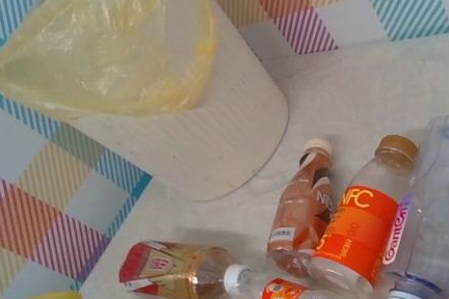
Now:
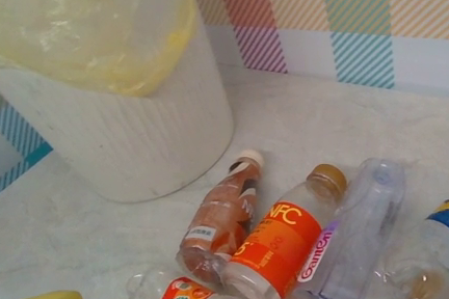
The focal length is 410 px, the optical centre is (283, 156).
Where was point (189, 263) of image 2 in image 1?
[280, 263]
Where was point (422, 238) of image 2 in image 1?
out of view
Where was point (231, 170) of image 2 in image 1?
[300, 164]
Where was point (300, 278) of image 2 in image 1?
[385, 260]
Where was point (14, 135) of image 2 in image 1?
[117, 176]
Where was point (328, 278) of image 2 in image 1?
[412, 256]
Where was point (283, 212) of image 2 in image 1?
[354, 196]
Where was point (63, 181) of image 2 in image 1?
[164, 207]
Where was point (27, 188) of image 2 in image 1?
[137, 220]
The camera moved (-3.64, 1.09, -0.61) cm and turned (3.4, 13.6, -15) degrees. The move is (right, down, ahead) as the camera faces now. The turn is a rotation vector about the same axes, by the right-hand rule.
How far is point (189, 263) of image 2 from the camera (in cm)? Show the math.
In image 1: (280, 263)
Lens distortion: small
Corrected for the turn = (280, 263) rotated by (-3.4, -13.6, 15) degrees = (148, 276)
Parallax in x = 148 − 189 = -41 px
Pixels from centre = 148 − 283 = -135 px
Depth = (focal length × move right − pixels from centre × move ahead) / parallax = (410 × (-3.64) − (-135) × (-0.61)) / (-41) = (-1492.4 − 82.35) / (-41) = -1574.75 / (-41) = 38.4 cm
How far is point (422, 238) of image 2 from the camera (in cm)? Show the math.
In image 1: out of view, so can't triangulate
Estimated depth ≈ 32.2 cm
